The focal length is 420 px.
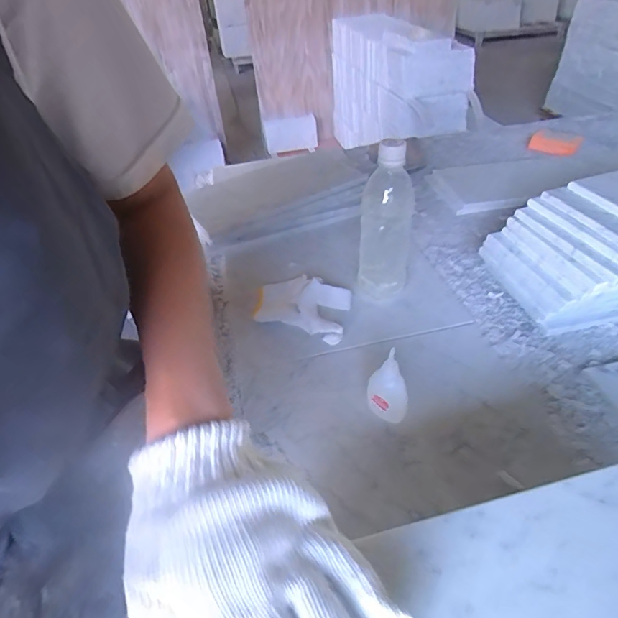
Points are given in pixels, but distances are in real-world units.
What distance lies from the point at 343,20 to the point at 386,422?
97.41 inches

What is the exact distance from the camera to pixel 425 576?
9.46 inches

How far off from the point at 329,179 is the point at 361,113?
1.60 meters

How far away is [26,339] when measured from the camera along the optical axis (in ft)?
0.57

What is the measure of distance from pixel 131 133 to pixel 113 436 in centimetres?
20.8

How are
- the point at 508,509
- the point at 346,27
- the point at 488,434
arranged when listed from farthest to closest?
the point at 346,27
the point at 488,434
the point at 508,509

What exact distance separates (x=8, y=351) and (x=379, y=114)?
2.06m

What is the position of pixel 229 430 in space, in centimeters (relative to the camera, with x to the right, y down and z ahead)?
(-4.5, 6.9, 23.6)

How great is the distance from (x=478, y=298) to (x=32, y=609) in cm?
55.9

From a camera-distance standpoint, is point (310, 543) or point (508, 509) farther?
point (508, 509)

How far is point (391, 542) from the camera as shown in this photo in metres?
0.25

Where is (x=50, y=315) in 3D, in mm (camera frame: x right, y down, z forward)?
(-114, 3, 184)

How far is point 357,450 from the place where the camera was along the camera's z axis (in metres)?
0.41

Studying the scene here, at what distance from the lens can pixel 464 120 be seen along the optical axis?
5.557 ft

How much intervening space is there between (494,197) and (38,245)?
0.76 m

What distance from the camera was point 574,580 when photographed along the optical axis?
238 mm

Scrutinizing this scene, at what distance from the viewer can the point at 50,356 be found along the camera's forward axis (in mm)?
185

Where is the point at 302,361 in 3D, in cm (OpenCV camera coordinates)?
(-0.7, 6.4, 50.2)

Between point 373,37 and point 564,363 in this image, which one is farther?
point 373,37

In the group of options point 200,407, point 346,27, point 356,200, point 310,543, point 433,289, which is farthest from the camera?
point 346,27

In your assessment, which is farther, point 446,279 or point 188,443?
point 446,279

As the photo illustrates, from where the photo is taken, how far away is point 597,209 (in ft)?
1.60

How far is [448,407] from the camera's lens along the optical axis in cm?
44.7
